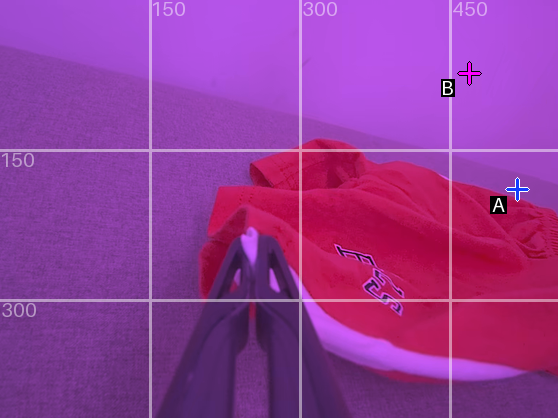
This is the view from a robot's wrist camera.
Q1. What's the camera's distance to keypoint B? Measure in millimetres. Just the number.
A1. 590

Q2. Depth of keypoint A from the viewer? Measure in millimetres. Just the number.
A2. 501

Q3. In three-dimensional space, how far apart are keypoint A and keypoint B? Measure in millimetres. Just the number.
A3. 212

